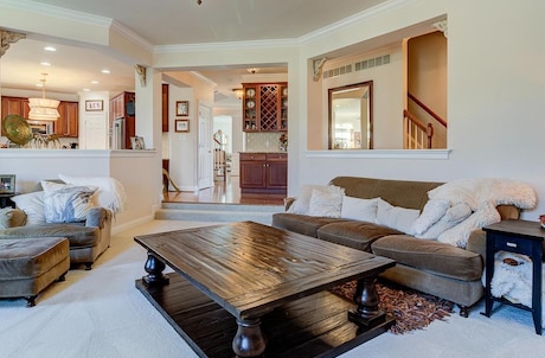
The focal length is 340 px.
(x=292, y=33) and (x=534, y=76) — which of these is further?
(x=292, y=33)

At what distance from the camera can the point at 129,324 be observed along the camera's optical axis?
2.40 m

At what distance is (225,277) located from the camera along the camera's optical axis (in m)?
2.00

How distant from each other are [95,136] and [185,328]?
891cm

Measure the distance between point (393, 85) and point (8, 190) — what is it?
224 inches

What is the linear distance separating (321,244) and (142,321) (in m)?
1.40

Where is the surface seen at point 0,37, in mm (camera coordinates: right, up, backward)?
(-3286, 1716, -3932)

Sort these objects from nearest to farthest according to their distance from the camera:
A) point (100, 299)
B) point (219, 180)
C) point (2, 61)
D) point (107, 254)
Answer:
point (100, 299) → point (107, 254) → point (2, 61) → point (219, 180)

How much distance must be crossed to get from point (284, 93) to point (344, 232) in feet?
16.6

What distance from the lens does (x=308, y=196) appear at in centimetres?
425

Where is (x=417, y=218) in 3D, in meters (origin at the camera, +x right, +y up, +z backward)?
(1.38, -0.37, -3.22)

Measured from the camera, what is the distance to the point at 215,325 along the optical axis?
2.26 metres

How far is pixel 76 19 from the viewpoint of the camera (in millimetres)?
4311

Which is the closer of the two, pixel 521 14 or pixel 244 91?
pixel 521 14

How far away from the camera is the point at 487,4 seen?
125 inches

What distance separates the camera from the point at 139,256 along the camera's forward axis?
3862 mm

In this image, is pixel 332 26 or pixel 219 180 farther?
pixel 219 180

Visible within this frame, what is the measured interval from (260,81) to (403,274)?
5901 millimetres

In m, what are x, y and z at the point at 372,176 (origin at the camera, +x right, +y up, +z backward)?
(1.33, 0.05, -4.46)

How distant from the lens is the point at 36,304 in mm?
2688

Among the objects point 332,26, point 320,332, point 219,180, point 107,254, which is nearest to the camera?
point 320,332

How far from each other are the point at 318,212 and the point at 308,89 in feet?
7.39

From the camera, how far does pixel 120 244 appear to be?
435 cm
